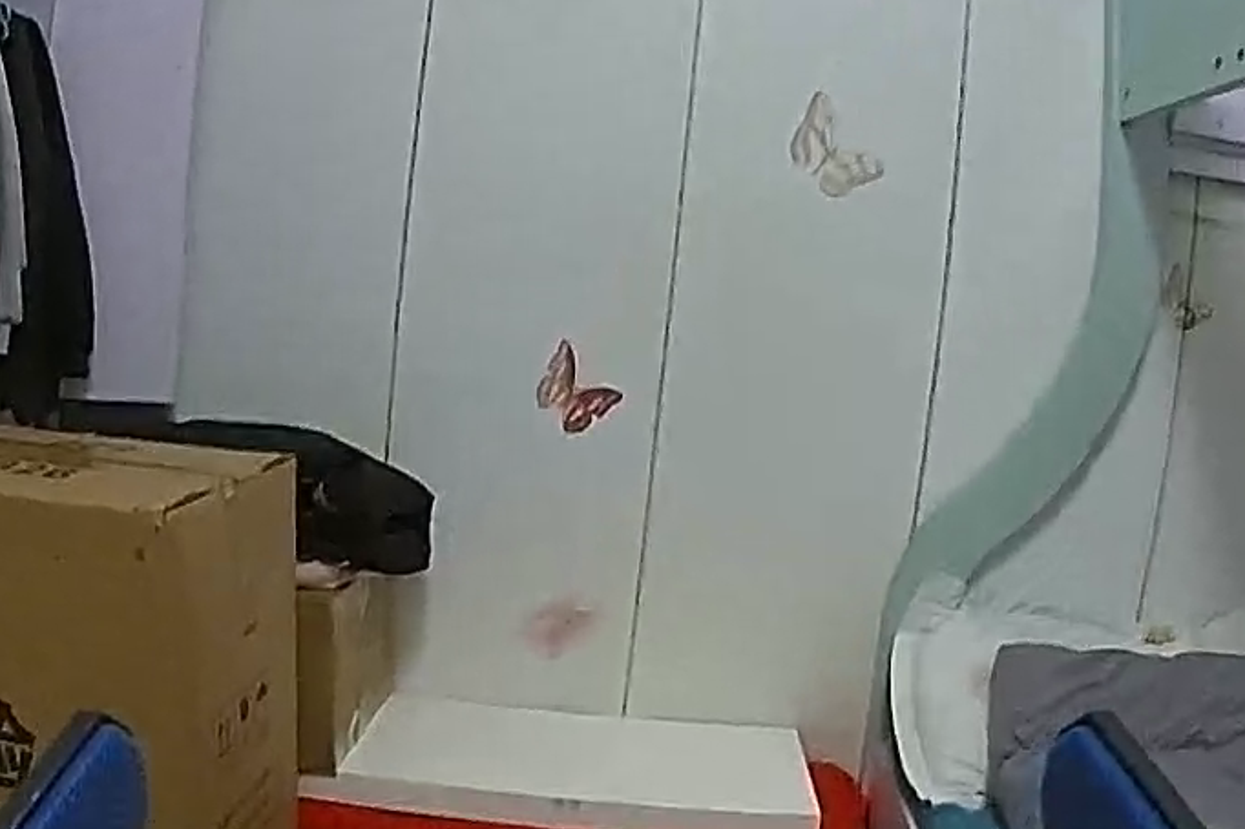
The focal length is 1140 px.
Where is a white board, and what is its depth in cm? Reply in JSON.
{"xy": [548, 170], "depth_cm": 161.4}
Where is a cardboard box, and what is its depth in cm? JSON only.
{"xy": [344, 625], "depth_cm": 140.5}
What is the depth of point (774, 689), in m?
1.67
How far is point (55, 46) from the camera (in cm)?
154.1
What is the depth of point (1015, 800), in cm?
120.2
